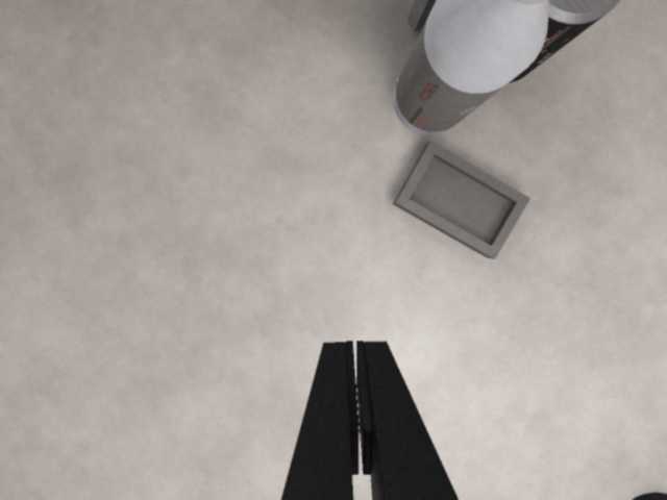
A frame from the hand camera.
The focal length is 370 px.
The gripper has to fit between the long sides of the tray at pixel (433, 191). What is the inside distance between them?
4.6 centimetres

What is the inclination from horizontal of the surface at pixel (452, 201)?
0 degrees

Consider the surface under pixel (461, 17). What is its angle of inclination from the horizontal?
60 degrees

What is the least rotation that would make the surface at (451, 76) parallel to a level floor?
90 degrees

